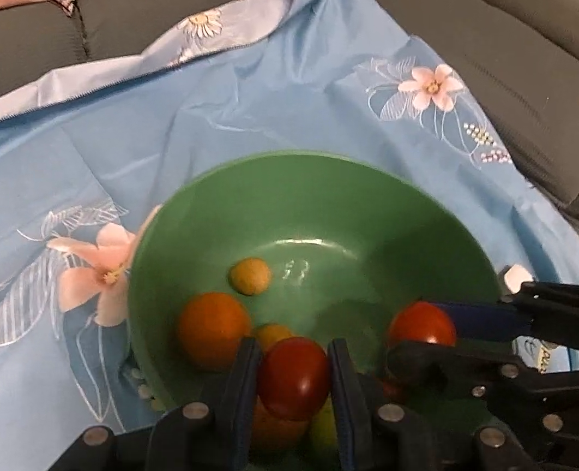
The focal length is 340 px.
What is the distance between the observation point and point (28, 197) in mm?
254

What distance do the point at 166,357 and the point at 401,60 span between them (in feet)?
2.042

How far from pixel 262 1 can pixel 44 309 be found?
0.531m

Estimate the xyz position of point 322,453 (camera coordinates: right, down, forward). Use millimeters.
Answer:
(17, 111, 144)

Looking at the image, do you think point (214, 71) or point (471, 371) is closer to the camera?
point (471, 371)

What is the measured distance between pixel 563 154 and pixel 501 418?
684 mm

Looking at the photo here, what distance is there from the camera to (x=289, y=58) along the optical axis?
0.523 m

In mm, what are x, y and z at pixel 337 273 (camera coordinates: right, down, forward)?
(37, 29, 255)

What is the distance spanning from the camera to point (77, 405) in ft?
0.513

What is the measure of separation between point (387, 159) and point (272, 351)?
34.0 cm

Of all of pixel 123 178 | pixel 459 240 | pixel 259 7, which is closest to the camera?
pixel 459 240

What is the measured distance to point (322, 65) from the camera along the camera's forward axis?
1.790ft

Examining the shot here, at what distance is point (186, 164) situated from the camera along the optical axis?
29.6cm

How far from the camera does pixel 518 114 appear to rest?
51.4 cm

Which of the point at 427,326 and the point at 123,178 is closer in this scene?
the point at 427,326

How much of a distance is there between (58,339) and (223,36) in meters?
0.456

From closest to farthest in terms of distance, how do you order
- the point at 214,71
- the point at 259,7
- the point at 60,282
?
the point at 60,282 < the point at 214,71 < the point at 259,7

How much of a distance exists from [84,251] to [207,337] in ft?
0.367

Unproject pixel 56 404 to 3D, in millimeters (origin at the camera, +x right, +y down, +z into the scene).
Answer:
(-148, 102, 152)

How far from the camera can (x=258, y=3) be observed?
1.483 ft

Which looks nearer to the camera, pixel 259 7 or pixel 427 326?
pixel 427 326

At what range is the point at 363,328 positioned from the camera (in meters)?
0.229

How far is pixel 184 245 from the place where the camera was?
0.625ft
